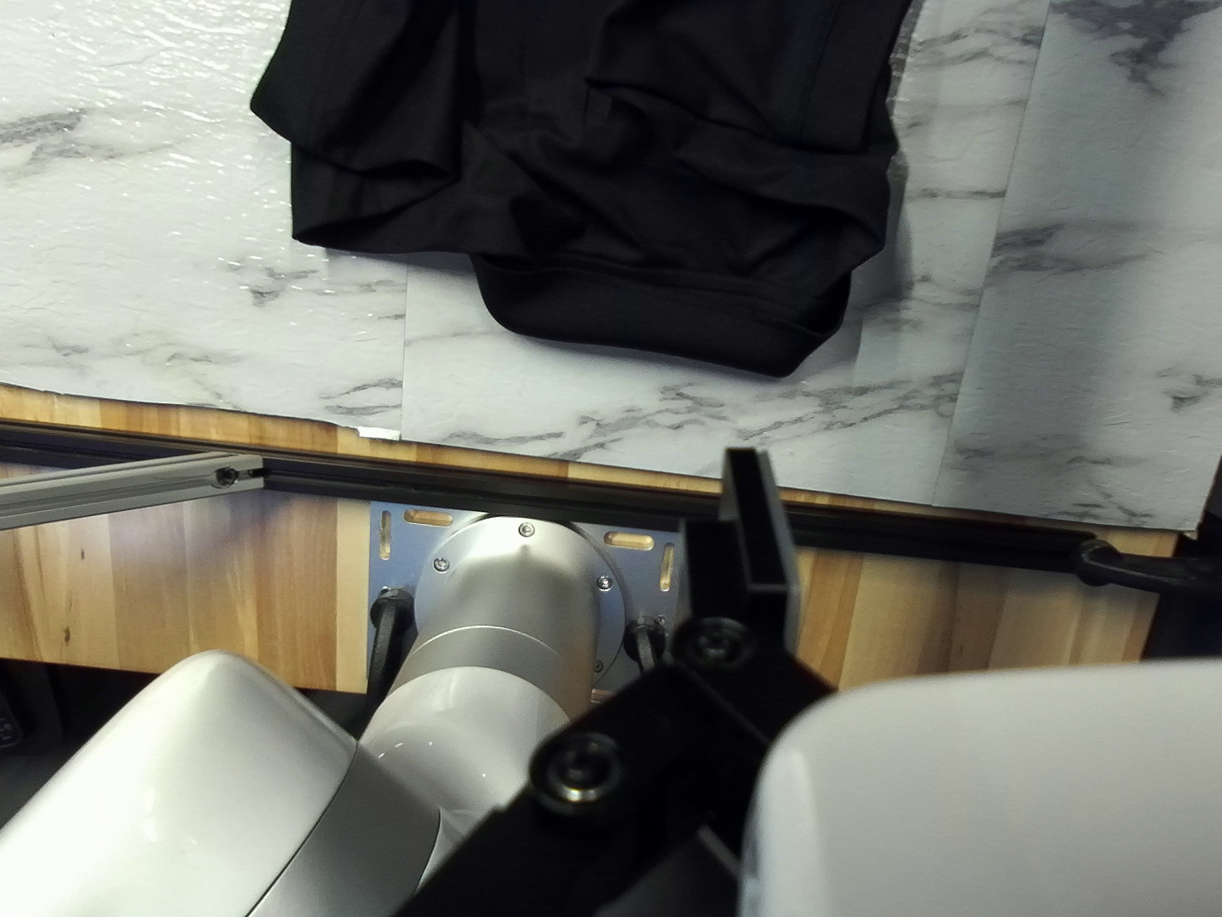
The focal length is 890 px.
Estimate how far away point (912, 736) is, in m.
0.07
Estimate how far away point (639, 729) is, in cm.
10.0
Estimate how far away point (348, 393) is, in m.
0.50
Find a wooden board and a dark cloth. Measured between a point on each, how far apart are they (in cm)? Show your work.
Wooden board: pixel (124, 590), depth ~ 54.9 cm
Dark cloth: pixel (633, 148), depth ~ 44.3 cm
Difference across the image ~ 39.1 cm
Depth difference = 54.9 - 44.3 = 10.6 cm
Distance = sqrt(difference across the image**2 + depth difference**2) = sqrt(39.1**2 + 10.6**2) = 40.5 cm
